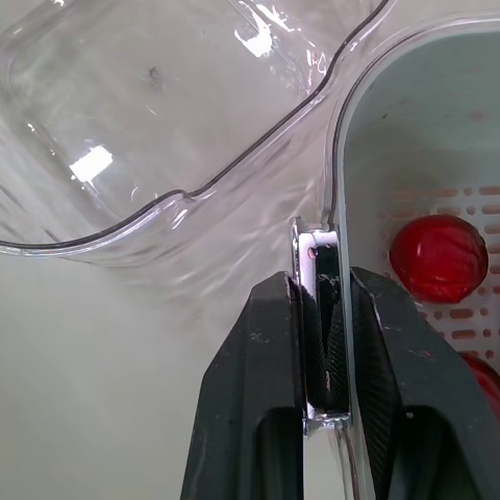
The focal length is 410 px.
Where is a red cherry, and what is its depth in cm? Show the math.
Location: (439, 255)
Endpoints: (390, 258), (486, 258)
Apparent size = 486 - 390 = 96 px
True size: about 3.0 cm
Distance from the camera = focal length * true size / apparent size = 410 * 3.0 / 96 = 12.8 cm
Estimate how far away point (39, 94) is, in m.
0.176
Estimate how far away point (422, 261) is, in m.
0.129
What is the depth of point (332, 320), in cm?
8.3
